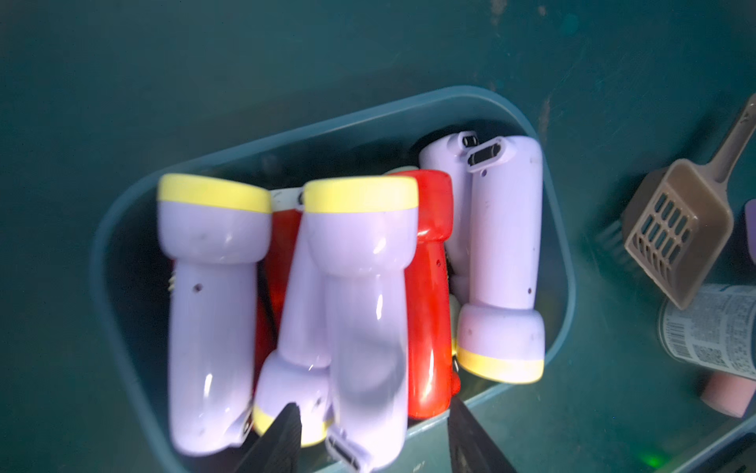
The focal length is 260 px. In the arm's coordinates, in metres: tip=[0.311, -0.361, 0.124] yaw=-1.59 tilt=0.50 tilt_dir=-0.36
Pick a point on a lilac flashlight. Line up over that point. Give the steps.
Lilac flashlight: at (359, 306)
Where the gripper would land: (369, 377)
Error right in the picture ≈ -0.005 m
Error up in the picture ≈ 0.028 m
Picture right, in the arm's axes = (cos(yaw), sin(yaw)) = (cos(-1.59), sin(-1.59)) = (-0.019, -1.000)
Picture up, in the arm's axes = (-sin(yaw), cos(yaw)) = (1.000, -0.019)
Move = error right × picture right + error up × picture up = -0.005 × (-0.019, -1.000) + 0.028 × (1.000, -0.019) = (0.028, 0.004) m
Goal = tip + move = (0.311, -0.361) + (0.028, 0.004) = (0.339, -0.357) m
Length of the move = √(0.028² + 0.004²) = 0.028 m
Lined up before moving (within 0.02 m)? 0.028 ≥ 0.02, so no
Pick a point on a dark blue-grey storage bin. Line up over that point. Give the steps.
Dark blue-grey storage bin: at (122, 245)
Where the gripper would land: (369, 377)
Error right in the picture ≈ -0.113 m
Error up in the picture ≈ 0.052 m
Picture right, in the arm's axes = (cos(yaw), sin(yaw)) = (cos(-1.59), sin(-1.59)) = (-0.019, -1.000)
Picture up, in the arm's axes = (-sin(yaw), cos(yaw)) = (1.000, -0.019)
Move = error right × picture right + error up × picture up = -0.113 × (-0.019, -1.000) + 0.052 × (1.000, -0.019) = (0.054, 0.112) m
Goal = tip + move = (0.311, -0.361) + (0.054, 0.112) = (0.365, -0.249) m
Length of the move = √(0.054² + 0.112²) = 0.124 m
Lined up before moving (within 0.02 m)? 0.124 ≥ 0.02, so no
